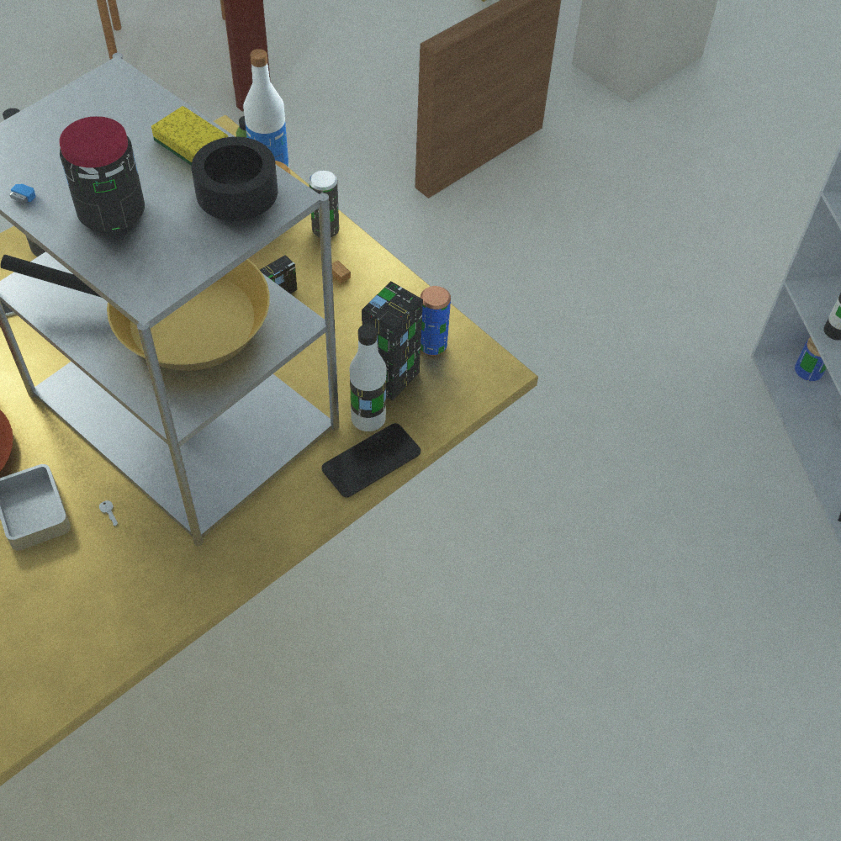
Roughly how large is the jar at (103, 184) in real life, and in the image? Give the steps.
Physical span ~ 14.3 cm
Opposite edges: (87, 117), (115, 230)
Apparent span = sqrt((115 - 87)**2 + (230 - 117)**2) = 116 px
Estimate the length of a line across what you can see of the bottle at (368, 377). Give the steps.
Physical span ~ 5.7 cm
Opposite edges: (350, 377), (385, 377)
Apparent span = 385 - 350 = 35 px
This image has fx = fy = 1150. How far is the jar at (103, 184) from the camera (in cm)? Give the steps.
Depth = focal length * physical span / apparent span = 1150 * 14.3 / 116 = 141.8 cm
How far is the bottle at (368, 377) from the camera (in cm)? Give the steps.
Depth = focal length * physical span / apparent span = 1150 * 5.7 / 35 = 187.3 cm
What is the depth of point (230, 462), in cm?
191.4
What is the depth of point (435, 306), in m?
1.97
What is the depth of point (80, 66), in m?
3.91
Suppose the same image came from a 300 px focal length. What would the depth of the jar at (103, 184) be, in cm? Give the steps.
Depth = focal length * physical span / apparent span = 300 * 14.3 / 116 = 37.0 cm
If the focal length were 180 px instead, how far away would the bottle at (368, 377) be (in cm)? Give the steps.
Depth = focal length * physical span / apparent span = 180 * 5.7 / 35 = 29.3 cm
